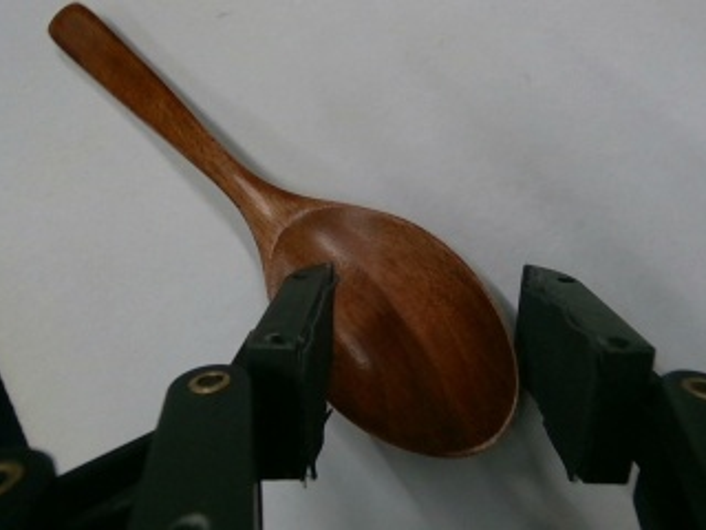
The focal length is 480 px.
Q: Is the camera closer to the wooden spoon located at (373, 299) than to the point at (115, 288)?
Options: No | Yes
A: Yes
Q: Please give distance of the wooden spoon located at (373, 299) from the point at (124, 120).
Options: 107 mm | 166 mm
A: 107 mm
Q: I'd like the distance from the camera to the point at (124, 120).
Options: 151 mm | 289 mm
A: 151 mm
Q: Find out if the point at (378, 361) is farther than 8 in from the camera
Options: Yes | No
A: No
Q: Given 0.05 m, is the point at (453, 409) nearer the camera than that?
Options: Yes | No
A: No
